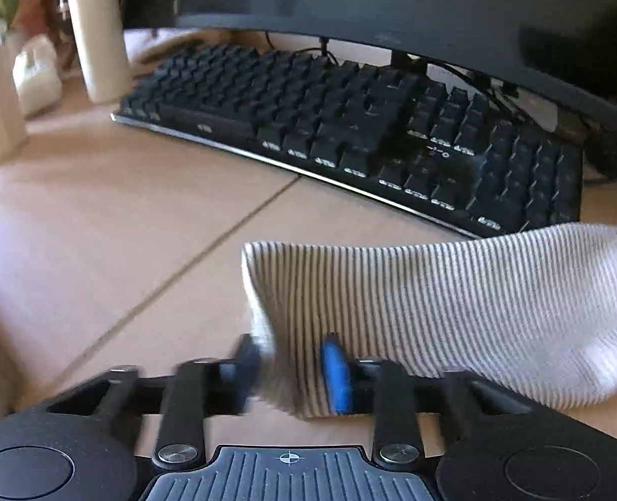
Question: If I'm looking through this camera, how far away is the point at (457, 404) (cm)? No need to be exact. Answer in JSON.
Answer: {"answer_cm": 8}

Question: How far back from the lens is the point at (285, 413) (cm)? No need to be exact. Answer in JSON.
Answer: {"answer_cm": 13}

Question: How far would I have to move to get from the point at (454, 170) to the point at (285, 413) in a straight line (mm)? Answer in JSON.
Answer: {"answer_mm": 174}

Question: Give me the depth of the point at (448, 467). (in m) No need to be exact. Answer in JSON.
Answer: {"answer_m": 0.06}

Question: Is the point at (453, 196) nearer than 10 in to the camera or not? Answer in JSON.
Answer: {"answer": true}

